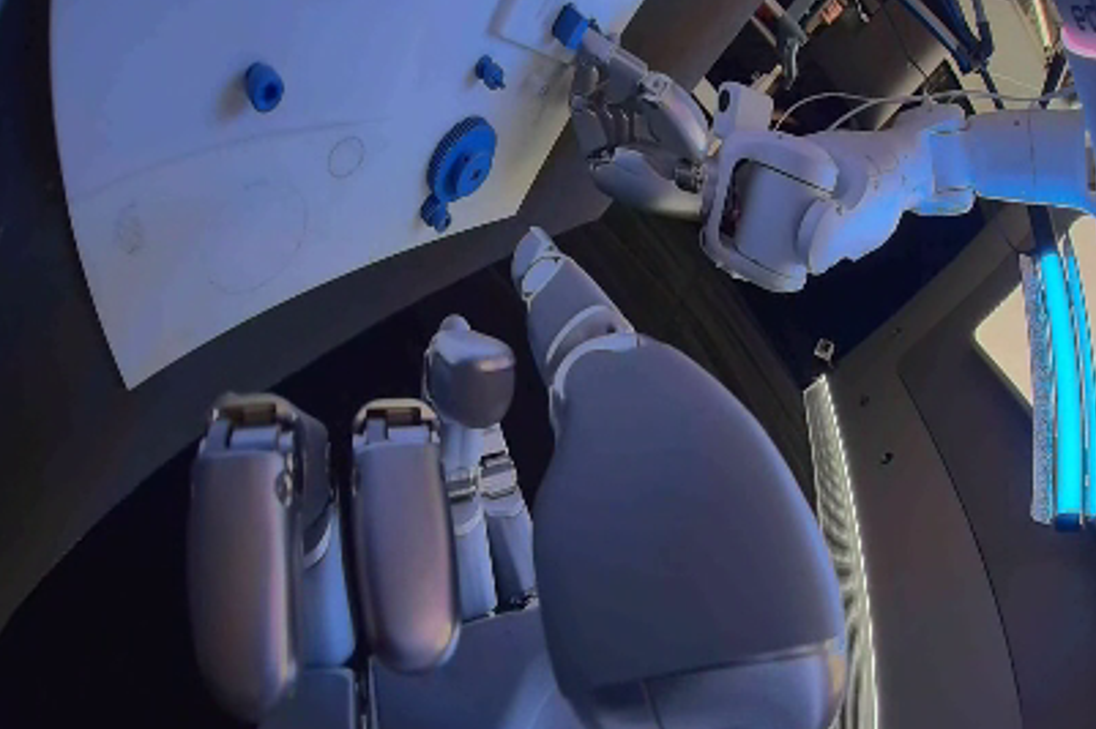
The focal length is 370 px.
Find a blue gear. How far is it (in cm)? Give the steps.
Position in the image: (457, 167)
Endpoints: (421, 216), (488, 126)
Span in pixels = √((488 − 421)² + (216 − 126)²) = 112 px
True span ≈ 7.6 cm
Distance = focal length × true span ÷ span in pixels = 370 × 7.6 ÷ 112 = 25.1 cm
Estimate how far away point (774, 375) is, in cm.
222.1
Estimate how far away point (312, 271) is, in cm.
21.7
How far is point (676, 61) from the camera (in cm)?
44.7
